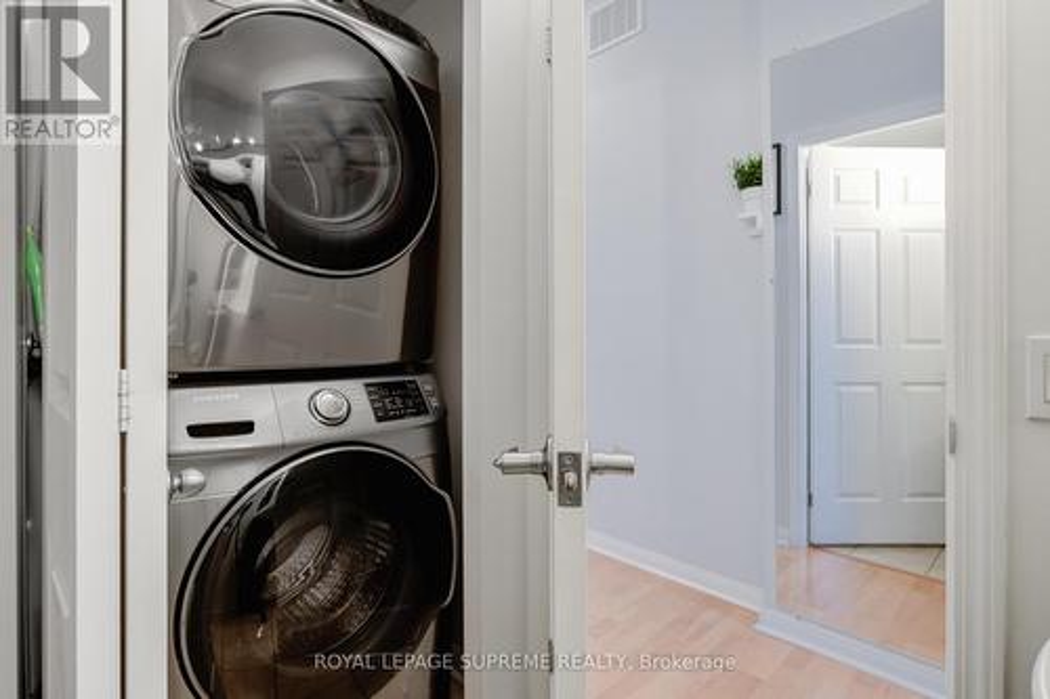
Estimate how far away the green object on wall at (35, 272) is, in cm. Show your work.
Edge pixels: (32, 229), (37, 326)
Physical size: about 15.4 cm
Size in the image = sqrt((37 - 32)^2 + (326 - 229)^2) = 97 px
Focal length: about 610 px
Distance = focal length * physical size / size in the image = 610 * 15.4 / 97 = 96.8 cm
